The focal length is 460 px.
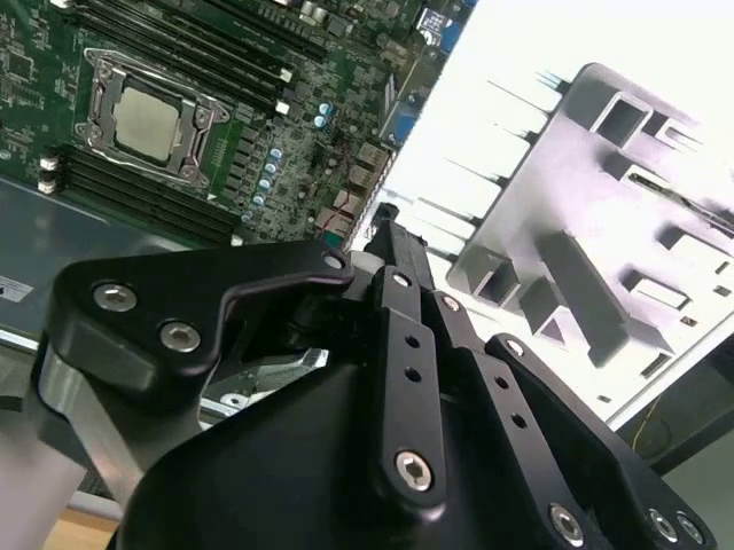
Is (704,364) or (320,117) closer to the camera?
(320,117)

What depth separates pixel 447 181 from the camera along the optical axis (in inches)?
14.38

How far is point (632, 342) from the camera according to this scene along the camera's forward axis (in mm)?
262

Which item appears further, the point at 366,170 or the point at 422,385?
the point at 366,170

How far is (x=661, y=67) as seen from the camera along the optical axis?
0.315 m

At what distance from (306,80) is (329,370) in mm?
271

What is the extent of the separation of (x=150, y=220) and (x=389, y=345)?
339 mm

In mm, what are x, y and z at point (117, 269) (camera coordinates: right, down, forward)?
(-43, 0, 79)

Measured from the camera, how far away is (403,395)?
78 millimetres

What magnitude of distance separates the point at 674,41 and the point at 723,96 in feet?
0.193

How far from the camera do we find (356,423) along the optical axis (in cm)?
7.8

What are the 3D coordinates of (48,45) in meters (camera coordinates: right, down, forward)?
(-0.215, -0.154, 0.305)

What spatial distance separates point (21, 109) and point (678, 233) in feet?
1.694

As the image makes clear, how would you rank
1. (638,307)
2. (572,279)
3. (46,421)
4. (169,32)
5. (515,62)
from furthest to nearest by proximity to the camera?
1. (638,307)
2. (572,279)
3. (515,62)
4. (169,32)
5. (46,421)

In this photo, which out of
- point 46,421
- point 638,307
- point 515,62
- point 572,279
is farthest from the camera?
point 638,307

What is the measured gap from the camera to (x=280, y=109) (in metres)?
0.303

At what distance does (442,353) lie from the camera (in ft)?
0.362

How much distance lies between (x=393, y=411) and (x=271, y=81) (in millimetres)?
290

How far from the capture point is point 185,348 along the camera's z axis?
7.1 cm

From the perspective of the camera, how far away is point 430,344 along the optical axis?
0.098 m

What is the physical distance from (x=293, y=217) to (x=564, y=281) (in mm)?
219

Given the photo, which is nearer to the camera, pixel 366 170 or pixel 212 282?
pixel 212 282

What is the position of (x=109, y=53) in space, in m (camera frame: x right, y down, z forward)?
(-0.174, -0.148, 0.305)
